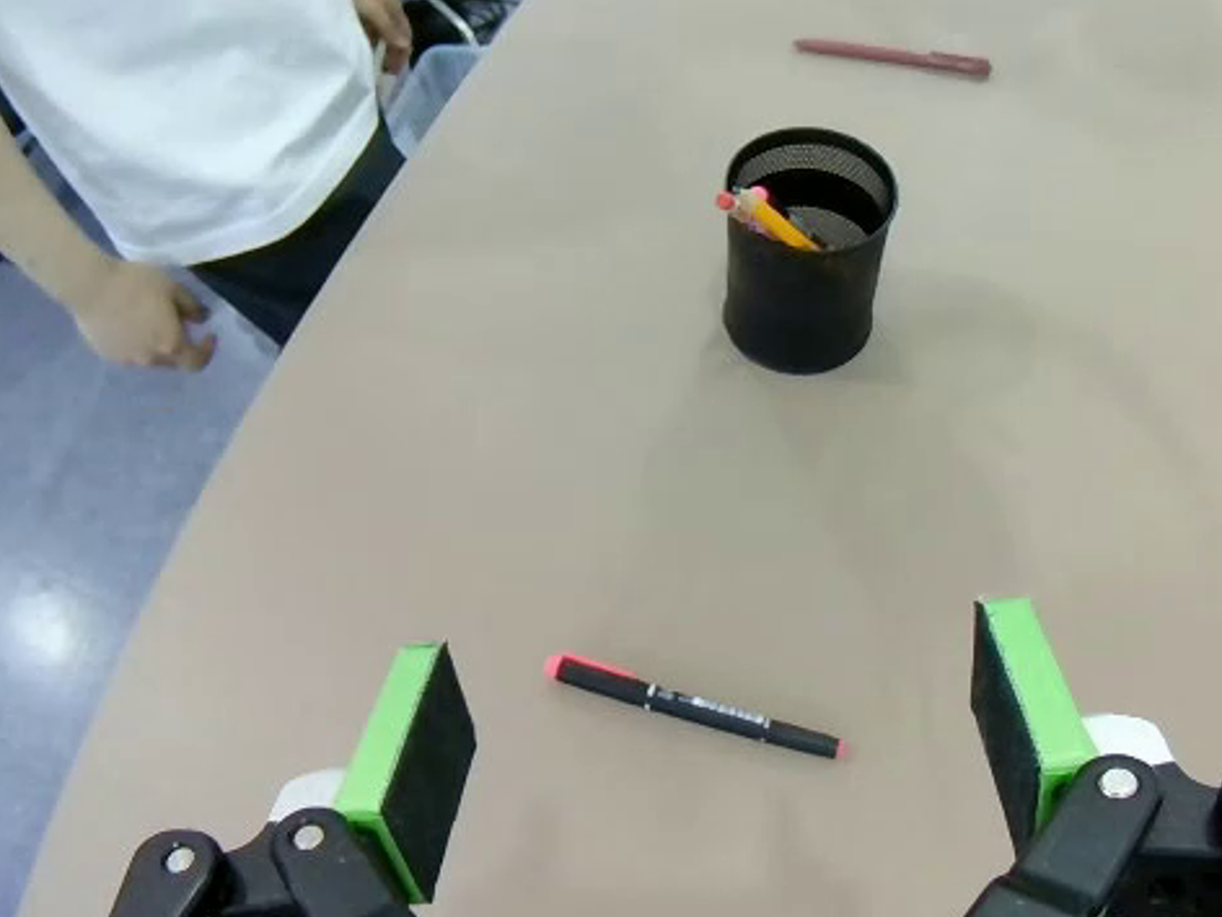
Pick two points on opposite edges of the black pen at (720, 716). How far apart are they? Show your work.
True size ≈ 13.5 cm
Edges: (549, 663), (841, 754)
Apparent size = √((841 - 549)² + (754 - 663)²) = 306 px
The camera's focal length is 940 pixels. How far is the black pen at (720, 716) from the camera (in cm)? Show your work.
Depth = focal length · true size / apparent size = 940 · 13.5 / 306 = 41.5 cm
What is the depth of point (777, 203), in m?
0.484
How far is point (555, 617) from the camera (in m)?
0.427
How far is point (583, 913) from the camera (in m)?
0.353
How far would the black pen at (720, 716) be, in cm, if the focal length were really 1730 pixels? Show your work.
Depth = focal length · true size / apparent size = 1730 · 13.5 / 306 = 76.3 cm
